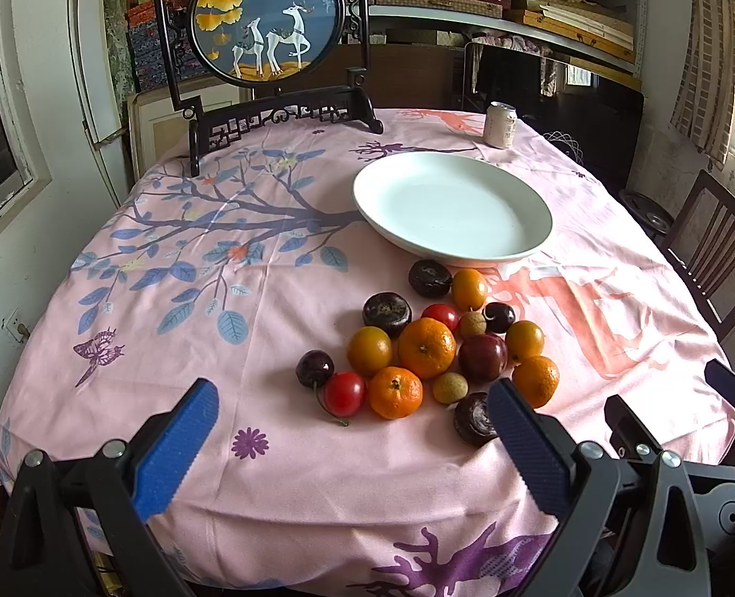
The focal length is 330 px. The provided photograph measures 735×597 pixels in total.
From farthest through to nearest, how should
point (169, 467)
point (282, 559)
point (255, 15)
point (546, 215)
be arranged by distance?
point (255, 15) → point (546, 215) → point (282, 559) → point (169, 467)

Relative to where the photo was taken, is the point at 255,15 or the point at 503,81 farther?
the point at 503,81

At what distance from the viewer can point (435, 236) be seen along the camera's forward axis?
36.4 centimetres

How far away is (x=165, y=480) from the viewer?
0.218 ft

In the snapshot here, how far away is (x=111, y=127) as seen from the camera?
1013mm

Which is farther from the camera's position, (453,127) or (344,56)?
(344,56)

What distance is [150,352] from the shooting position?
0.831ft

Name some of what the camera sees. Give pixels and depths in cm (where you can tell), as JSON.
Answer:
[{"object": "rearmost water chestnut", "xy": [429, 278]}, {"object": "white plate", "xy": [454, 208], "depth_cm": 40.7}, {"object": "dark stand", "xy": [265, 15], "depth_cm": 41.2}, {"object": "drink can", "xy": [500, 125], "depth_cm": 55.2}, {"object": "table", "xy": [298, 482], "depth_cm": 17.6}]

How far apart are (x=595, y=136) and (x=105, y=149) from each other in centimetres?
223.5

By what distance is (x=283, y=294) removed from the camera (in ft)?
1.008

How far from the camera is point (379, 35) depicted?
104.0cm

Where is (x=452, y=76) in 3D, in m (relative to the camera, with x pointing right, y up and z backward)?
(0.356, 0.885, -1.076)

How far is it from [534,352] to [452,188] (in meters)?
0.286

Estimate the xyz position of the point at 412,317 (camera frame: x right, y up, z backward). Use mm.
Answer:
(40, -17, -292)

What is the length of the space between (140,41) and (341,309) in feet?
5.723

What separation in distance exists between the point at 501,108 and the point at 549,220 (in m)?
0.334

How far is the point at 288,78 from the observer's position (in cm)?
52.5

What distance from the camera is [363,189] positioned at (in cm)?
39.3
